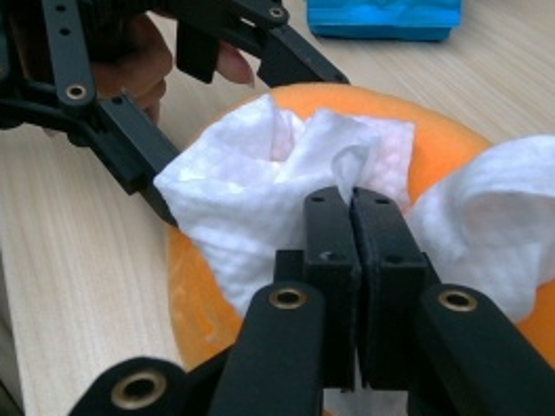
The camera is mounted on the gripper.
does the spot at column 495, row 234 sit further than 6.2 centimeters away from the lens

Yep

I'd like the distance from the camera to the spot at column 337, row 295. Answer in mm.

Close to 74 millimeters.

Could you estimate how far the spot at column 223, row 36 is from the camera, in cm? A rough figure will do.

The camera is 18 centimeters from the spot at column 223, row 36.

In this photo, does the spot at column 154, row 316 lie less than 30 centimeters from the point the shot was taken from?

Yep

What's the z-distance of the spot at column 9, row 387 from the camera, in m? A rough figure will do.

The camera is 0.31 meters from the spot at column 9, row 387.

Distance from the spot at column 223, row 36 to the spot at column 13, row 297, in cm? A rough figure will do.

It comes to 16 centimeters.

